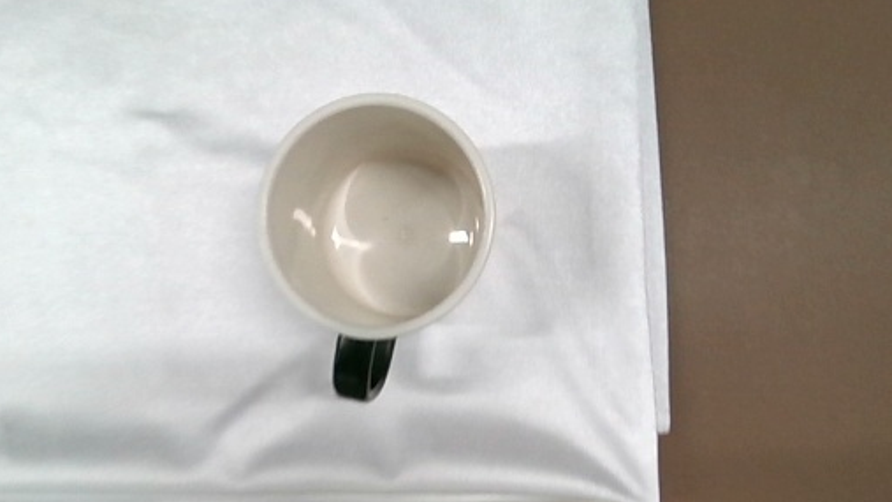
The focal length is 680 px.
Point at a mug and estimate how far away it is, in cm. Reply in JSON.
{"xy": [377, 192], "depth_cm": 35.1}
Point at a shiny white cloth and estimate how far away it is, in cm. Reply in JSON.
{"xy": [95, 73], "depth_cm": 36.1}
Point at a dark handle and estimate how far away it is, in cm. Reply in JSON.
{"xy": [361, 363], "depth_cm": 29.9}
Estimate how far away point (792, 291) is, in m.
0.339
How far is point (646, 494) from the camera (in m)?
0.331
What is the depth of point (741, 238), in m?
0.340
